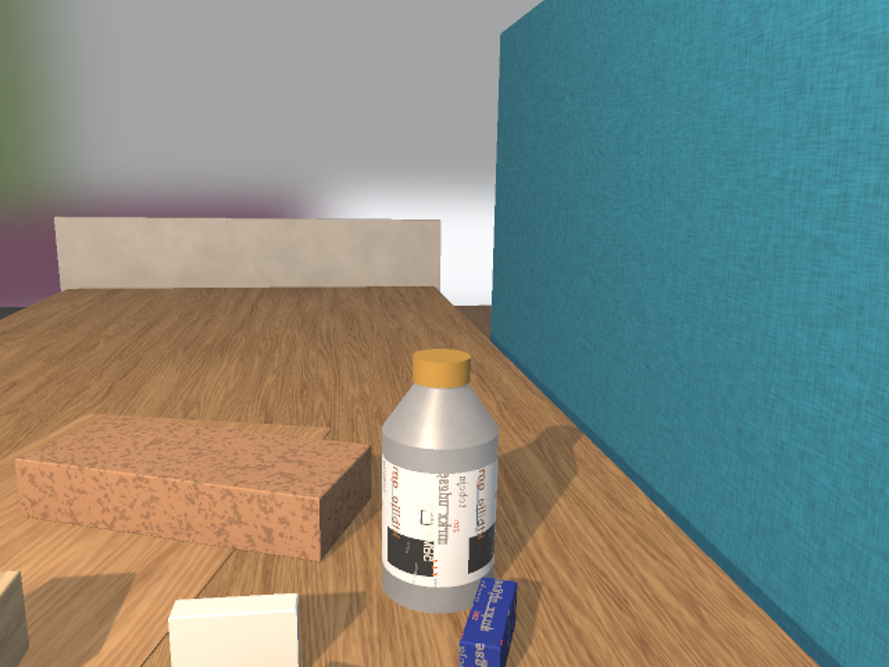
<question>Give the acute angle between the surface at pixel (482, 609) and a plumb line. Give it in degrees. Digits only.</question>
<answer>90</answer>
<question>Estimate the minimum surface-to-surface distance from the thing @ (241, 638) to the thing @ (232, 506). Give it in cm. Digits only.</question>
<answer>8</answer>
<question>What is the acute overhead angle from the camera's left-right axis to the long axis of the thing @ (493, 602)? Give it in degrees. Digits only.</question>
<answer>77</answer>
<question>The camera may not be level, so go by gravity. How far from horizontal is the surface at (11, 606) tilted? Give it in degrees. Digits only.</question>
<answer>90</answer>
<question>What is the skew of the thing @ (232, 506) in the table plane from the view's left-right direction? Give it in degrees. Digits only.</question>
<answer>14</answer>
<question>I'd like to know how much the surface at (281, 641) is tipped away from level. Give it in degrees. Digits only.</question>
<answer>90</answer>
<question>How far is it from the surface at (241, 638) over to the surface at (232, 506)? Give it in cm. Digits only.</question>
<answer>12</answer>
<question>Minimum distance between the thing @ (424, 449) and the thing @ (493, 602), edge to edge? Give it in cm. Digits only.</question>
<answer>1</answer>
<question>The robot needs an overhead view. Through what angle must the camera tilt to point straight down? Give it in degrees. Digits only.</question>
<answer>78</answer>
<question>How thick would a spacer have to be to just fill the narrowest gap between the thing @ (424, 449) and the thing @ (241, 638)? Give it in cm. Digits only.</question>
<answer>6</answer>
